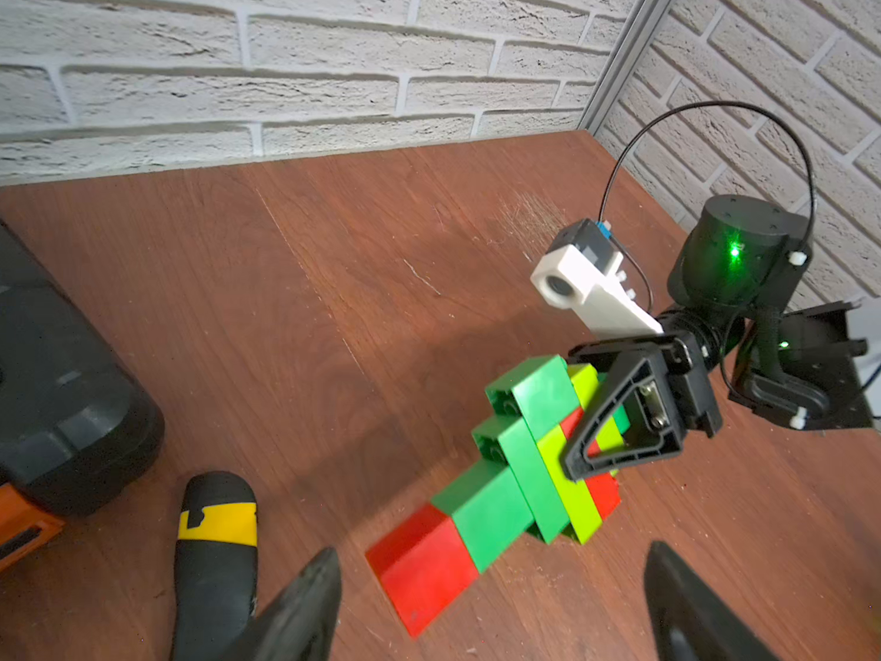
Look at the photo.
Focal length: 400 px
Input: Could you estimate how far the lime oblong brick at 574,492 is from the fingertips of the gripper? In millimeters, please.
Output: 135 millimeters
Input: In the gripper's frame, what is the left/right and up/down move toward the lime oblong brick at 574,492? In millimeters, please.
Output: 42 millimeters right, 86 millimeters down
